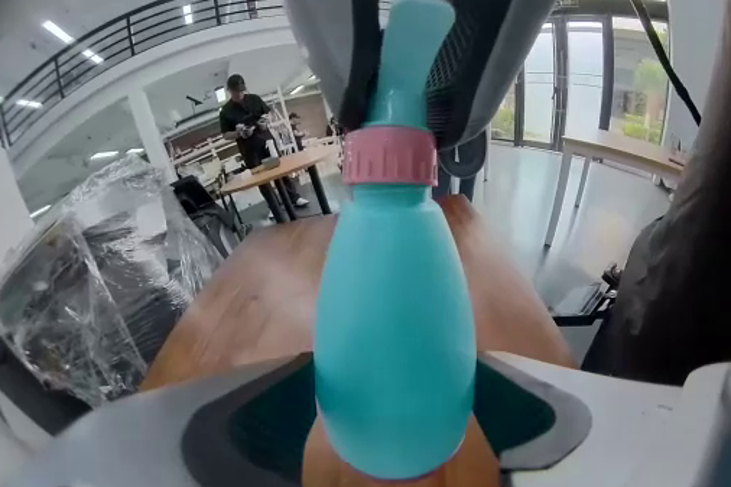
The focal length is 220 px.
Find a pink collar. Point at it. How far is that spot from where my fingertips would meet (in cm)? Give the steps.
Where the fingertips would meet: pixel (408, 349), depth ≈ 11.0 cm
Pink collar: pixel (389, 158), depth ≈ 7.3 cm
Forward = object depth − fingertip depth = 7.3 − 11.0 = -3.7 cm
Right of the fingertips ≈ -1.0 cm
Down from the fingertips ≈ -8.5 cm
Distance = √(forward² + right² + down²) = √((-3.7)² + (-1.0)² + (-8.5)²) = 9.3 cm
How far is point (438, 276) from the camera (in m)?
0.08
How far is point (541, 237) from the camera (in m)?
1.43
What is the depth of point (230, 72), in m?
2.53
